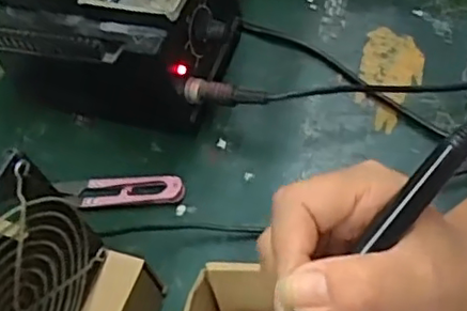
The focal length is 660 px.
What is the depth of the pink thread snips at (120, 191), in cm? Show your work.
Endpoints: (60, 193), (184, 184)
True span ≈ 8.8 cm
Apparent span = √((184 - 60)² + (193 - 184)²) = 124 px
Depth = focal length × true span / apparent span = 660 × 8.8 / 124 = 46.8 cm
